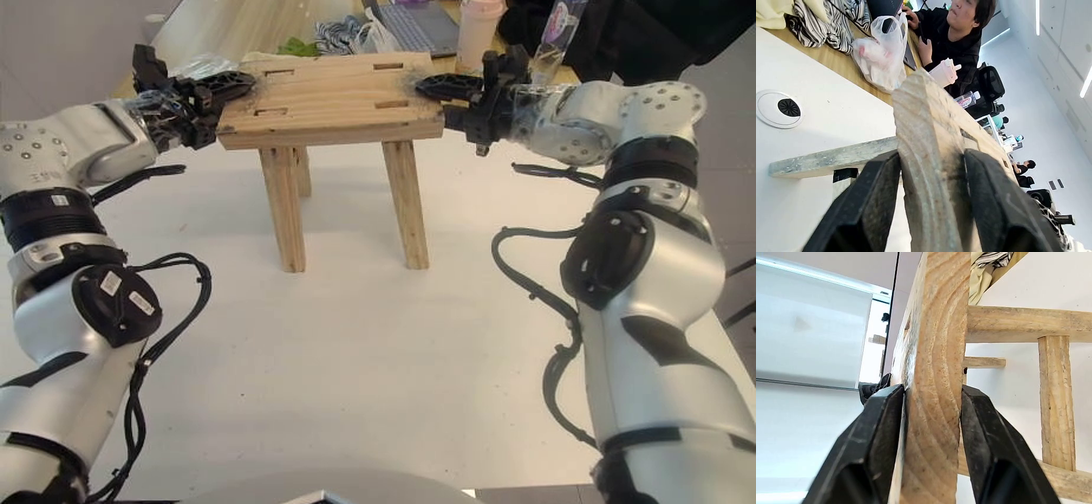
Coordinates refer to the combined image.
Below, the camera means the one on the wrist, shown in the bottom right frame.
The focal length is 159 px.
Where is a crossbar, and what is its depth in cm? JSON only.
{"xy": [1056, 404], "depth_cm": 11.0}
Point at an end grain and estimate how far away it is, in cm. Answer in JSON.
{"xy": [935, 383], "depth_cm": 8.1}
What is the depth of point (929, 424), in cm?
7.9
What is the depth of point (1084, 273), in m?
0.204
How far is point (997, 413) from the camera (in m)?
0.069
